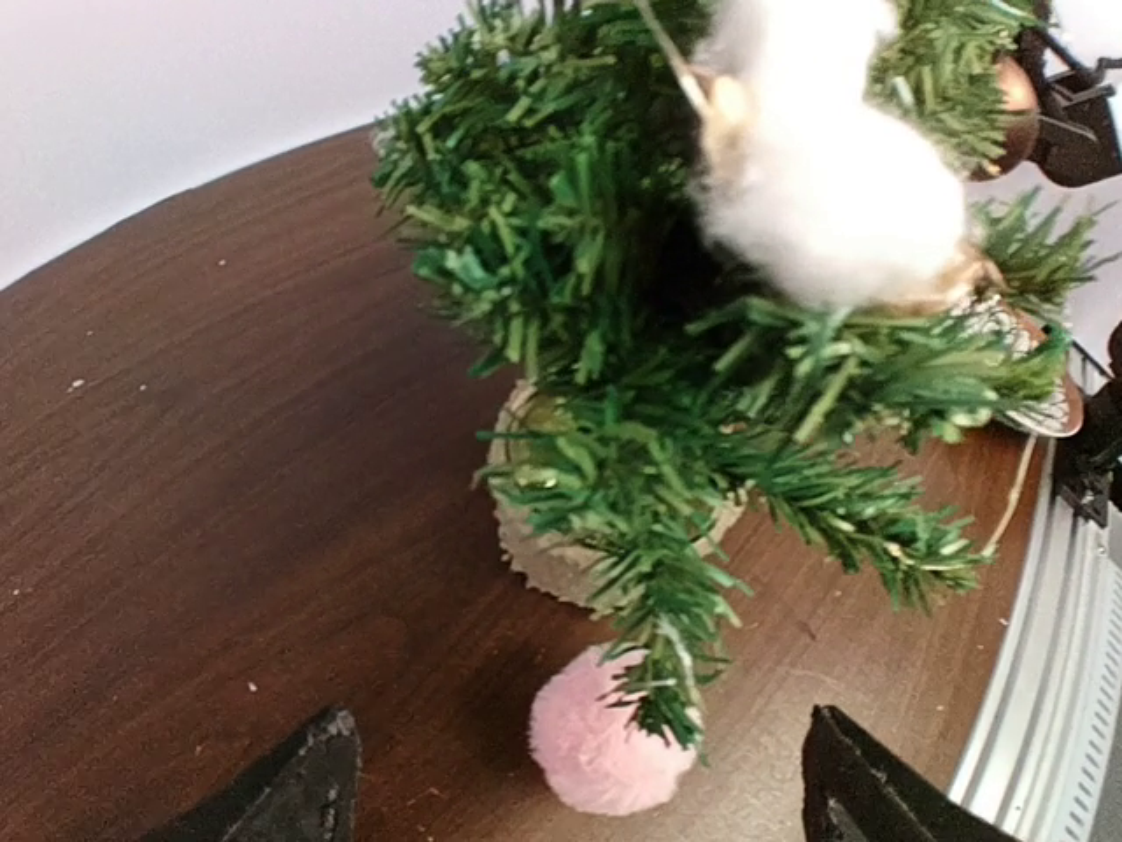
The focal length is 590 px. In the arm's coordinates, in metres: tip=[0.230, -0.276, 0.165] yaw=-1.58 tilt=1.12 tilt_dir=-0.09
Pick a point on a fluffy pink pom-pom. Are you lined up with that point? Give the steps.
Fluffy pink pom-pom: at (605, 767)
Spot straight below the gripper: (519, 803)
Error right in the image ≈ 0.023 m
Error up in the image ≈ 0.008 m
Image right, in the arm's axes = (cos(yaw), sin(yaw)) = (cos(-1.58), sin(-1.58)) = (-0.009, -1.000)
Image up, in the arm's axes = (-sin(yaw), cos(yaw)) = (1.000, -0.009)
Move = error right × image right + error up × image up = 0.023 × (-0.009, -1.000) + 0.008 × (1.000, -0.009) = (0.008, -0.023) m
New position = tip + move = (0.230, -0.276) + (0.008, -0.023) = (0.238, -0.299) m
Distance to move = √(0.008² + (-0.023)²) = 0.024 m
Lined up (within 0.02 m)? 0.024 ≥ 0.02, so no
